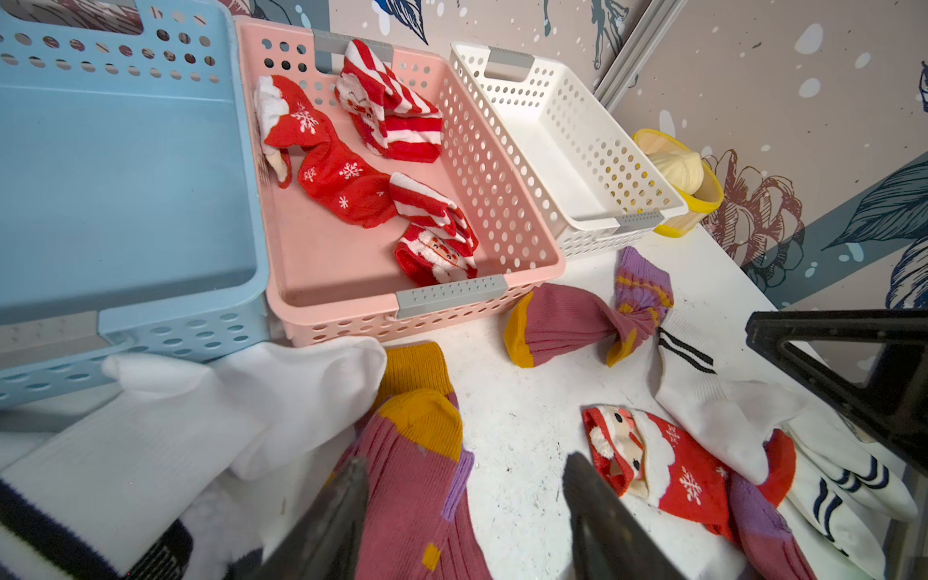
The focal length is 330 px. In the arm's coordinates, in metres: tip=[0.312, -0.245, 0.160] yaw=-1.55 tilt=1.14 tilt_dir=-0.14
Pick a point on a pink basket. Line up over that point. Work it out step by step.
Pink basket: pixel (340, 288)
Spot straight below the gripper: (389, 506)
Gap right in the image: about -0.058 m
Gap up in the image: about 0.144 m
Image right, in the arm's axes = (cos(yaw), sin(yaw)) = (cos(-1.55), sin(-1.55)) = (0.021, -1.000)
Image up, in the arm's axes = (-sin(yaw), cos(yaw)) = (1.000, 0.021)
Move = gap right * image right + gap up * image up = -0.058 * (0.021, -1.000) + 0.144 * (1.000, 0.021) = (0.143, 0.061) m
New position = tip + move = (0.312, -0.245) + (0.143, 0.061) = (0.455, -0.184) m
Distance to move = sqrt(0.143^2 + 0.061^2) = 0.155 m
Already lined up (within 0.02 m)? 0.155 >= 0.02, so no
